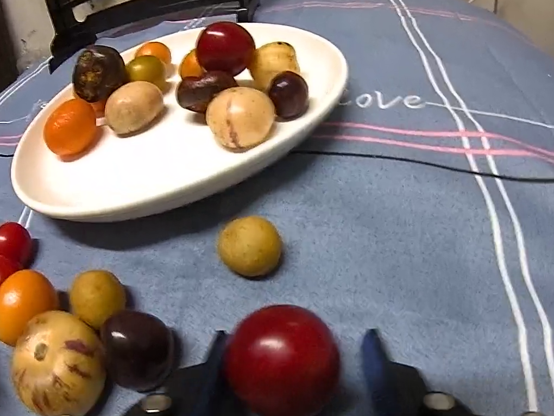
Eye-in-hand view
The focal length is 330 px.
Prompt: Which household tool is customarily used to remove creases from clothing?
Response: An iron

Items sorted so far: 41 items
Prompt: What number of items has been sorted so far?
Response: 41 items

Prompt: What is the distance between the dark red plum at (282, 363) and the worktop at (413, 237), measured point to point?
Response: 4 inches

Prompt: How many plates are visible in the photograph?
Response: One plate

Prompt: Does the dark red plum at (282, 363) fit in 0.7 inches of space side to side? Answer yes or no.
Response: No

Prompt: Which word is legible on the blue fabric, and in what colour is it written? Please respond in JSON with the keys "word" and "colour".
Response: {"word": "love", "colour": "white"}

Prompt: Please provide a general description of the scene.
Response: An oval white plate holding assorted round fruits or vegetables rests on a blue fabric surface. Further round items in red, orange, yellowish and dark purple tones lie on the fabric in the foreground, where parts of a dark gripper are also visible.

